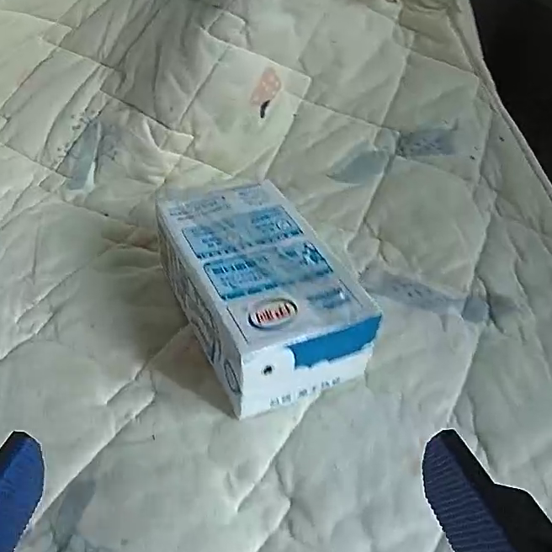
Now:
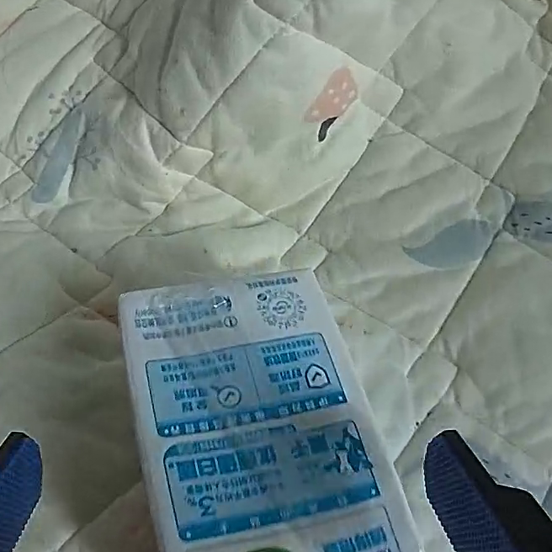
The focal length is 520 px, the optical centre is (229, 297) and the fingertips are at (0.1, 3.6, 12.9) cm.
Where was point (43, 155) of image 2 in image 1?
[71, 157]
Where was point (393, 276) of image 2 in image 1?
[325, 194]
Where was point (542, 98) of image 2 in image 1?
[408, 65]
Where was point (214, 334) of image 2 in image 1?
[219, 212]
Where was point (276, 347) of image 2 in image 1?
[256, 214]
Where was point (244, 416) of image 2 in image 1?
[245, 245]
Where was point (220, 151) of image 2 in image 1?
[197, 134]
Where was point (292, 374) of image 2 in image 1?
[268, 224]
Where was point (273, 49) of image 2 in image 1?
[224, 61]
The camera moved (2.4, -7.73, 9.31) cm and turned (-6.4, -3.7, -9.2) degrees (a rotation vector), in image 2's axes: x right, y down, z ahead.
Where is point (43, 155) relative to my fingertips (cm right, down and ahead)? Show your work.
Match in image 1: (71, 157)
Lens distortion: noticeable, but triangulation still works here
Corrected for the turn = (71, 157) rotated by (6.4, 3.7, 9.2) degrees = (131, 74)
Parallax in x = 131 - 43 = 88 px
Pixels from centre = 131 - 229 = -98 px
Depth = (focal length * move right - pixels from centre * move ahead) / parallax = (520 * 2.4 - (-98) * 9.31) / 88 = (1248 - (-912.38)) / 88 = 2160.38 / 88 = 24.5 cm
Right of the camera: about -9.4 cm
Down from the camera: about -7.2 cm
Offset = (right, down, depth) - fingertips = (-9.4, -7.2, 24.5) - (0.1, 3.6, 12.9) = (-9.5, -10.8, 11.6) cm
Would the fingertips close on that exact spot? no
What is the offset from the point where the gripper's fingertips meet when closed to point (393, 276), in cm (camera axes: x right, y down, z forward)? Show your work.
Match in image 1: (325, 194)
Lens distortion: small
Corrected for the turn = (325, 194) rotated by (6.4, 3.7, 9.2) degrees = (384, 151)
Parallax in y = 151 - 276 = -125 px
Pixels from centre = 151 - 297 = -146 px
Depth = (focal length * move down - pixels from centre * move ahead) / parallax = (520 * (-7.73) - (-146) * 9.31) / (-125) = (-4019.6 - (-1359.26)) / (-125) = -2660.34 / (-125) = 21.3 cm
Right of the camera: about 7.0 cm
Down from the camera: about -0.9 cm
Offset = (right, down, depth) - fingertips = (7.0, -0.9, 21.3) - (0.1, 3.6, 12.9) = (6.9, -4.5, 8.4) cm
Would the fingertips close on that exact spot? no
